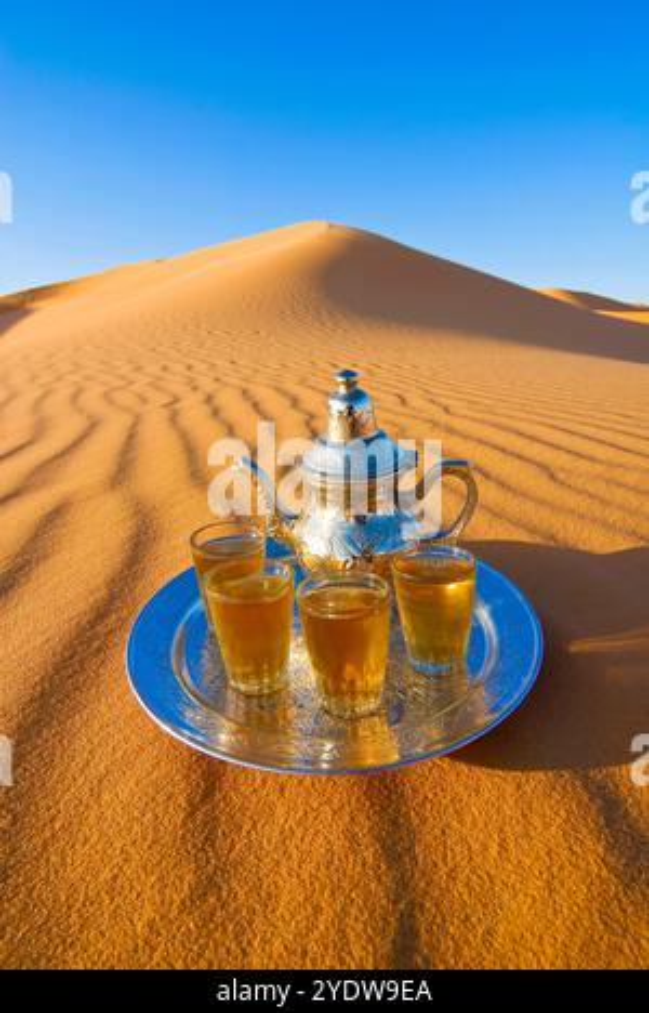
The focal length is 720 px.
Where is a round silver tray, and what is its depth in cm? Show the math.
Pixel: (297, 711)
Opposite edges: (133, 689), (531, 685)
Size in pixels = √((531 - 133)² + (689 - 685)²) = 398 px
Actual size ≈ 28.3 cm
Depth = focal length × actual size / size in pixels = 720 × 28.3 / 398 = 51.2 cm
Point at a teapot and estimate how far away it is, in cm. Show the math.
Pixel: (358, 490)
Opposite edges: (265, 503), (474, 479)
Size in pixels = √((474 - 265)² + (503 - 479)²) = 210 px
Actual size ≈ 18.0 cm
Depth = focal length × actual size / size in pixels = 720 × 18.0 / 210 = 61.7 cm
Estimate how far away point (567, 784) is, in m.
0.45
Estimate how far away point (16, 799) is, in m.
0.46
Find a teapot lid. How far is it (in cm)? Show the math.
Pixel: (355, 438)
Opposite edges: (336, 373), (368, 477)
Size in pixels = √((368 - 336)² + (477 - 373)²) = 109 px
Actual size ≈ 9.3 cm
Depth = focal length × actual size / size in pixels = 720 × 9.3 / 109 = 61.4 cm
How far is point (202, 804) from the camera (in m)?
0.46
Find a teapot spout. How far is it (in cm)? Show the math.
Pixel: (269, 501)
Opposite edges: (245, 457), (293, 546)
Size in pixels = √((293 - 245)² + (546 - 457)²) = 101 px
Actual size ≈ 9.1 cm
Depth = focal length × actual size / size in pixels = 720 × 9.1 / 101 = 64.9 cm
